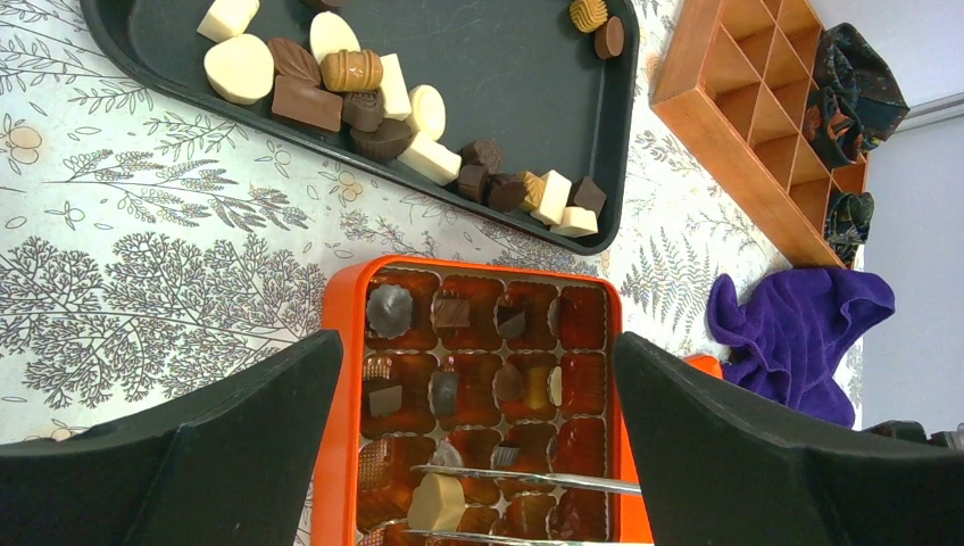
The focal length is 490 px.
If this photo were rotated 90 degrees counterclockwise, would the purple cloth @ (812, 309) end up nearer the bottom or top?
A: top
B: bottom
A

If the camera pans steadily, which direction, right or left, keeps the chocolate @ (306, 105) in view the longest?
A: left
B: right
A

